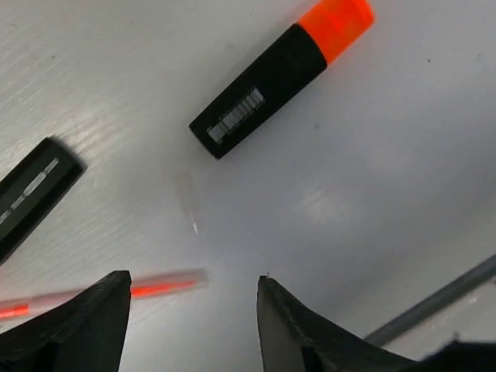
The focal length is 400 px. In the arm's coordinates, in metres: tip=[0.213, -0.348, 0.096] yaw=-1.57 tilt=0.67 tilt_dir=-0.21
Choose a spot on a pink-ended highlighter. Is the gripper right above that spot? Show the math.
Pink-ended highlighter: pixel (3, 219)
Spot straight below the gripper: (173, 235)
Offset right in the picture ≈ -0.085 m
Offset up in the picture ≈ 0.014 m
Picture right, in the arm's axes = (cos(yaw), sin(yaw)) = (cos(-1.57), sin(-1.57)) = (0.001, -1.000)
Picture up, in the arm's axes = (-sin(yaw), cos(yaw)) = (1.000, 0.001)
Move = offset right * picture right + offset up * picture up = -0.085 * (0.001, -1.000) + 0.014 * (1.000, 0.001) = (0.014, 0.085) m
Target = tip + move = (0.213, -0.348) + (0.014, 0.085) = (0.227, -0.263) m
Distance to move = sqrt(0.014^2 + 0.085^2) = 0.086 m
Lined up (within 0.02 m)? 0.086 >= 0.02, so no
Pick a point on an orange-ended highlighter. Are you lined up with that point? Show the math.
Orange-ended highlighter: pixel (311, 45)
Spot straight below the gripper: (173, 235)
Offset right in the picture ≈ 0.065 m
Offset up in the picture ≈ 0.098 m
Picture right, in the arm's axes = (cos(yaw), sin(yaw)) = (cos(-1.57), sin(-1.57)) = (0.001, -1.000)
Picture up, in the arm's axes = (-sin(yaw), cos(yaw)) = (1.000, 0.001)
Move = offset right * picture right + offset up * picture up = 0.065 * (0.001, -1.000) + 0.098 * (1.000, 0.001) = (0.098, -0.065) m
Target = tip + move = (0.213, -0.348) + (0.098, -0.065) = (0.311, -0.413) m
Distance to move = sqrt(0.098^2 + (-0.065)^2) = 0.118 m
Lined up (within 0.02 m)? 0.118 >= 0.02, so no
